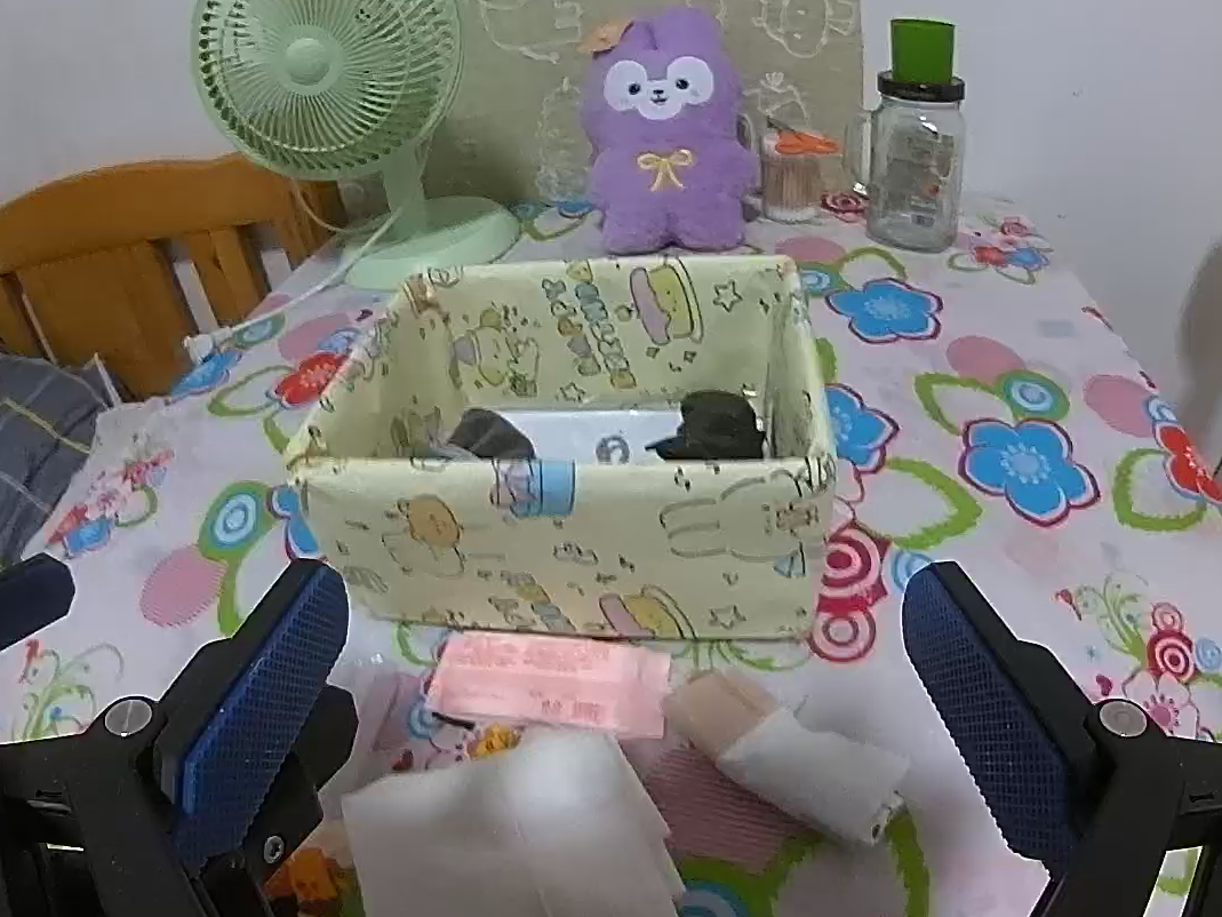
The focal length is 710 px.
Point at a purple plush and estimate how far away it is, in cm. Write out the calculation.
Pixel: (663, 101)
Opposite edges: (592, 141), (736, 123)
Size in pixels = sqrt((736 - 592)**2 + (141 - 123)**2) = 145 px
True size ~ 12.2 cm
Distance = focal length * true size / size in pixels = 710 * 12.2 / 145 = 59.7 cm
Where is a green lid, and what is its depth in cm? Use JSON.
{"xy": [917, 44], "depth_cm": 46.2}
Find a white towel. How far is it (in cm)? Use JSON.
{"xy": [524, 864], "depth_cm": 15.9}
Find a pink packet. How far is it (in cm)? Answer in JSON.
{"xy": [524, 678], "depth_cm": 25.5}
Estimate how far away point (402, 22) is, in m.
0.431
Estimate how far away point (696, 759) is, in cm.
22.7
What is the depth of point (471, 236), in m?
0.603
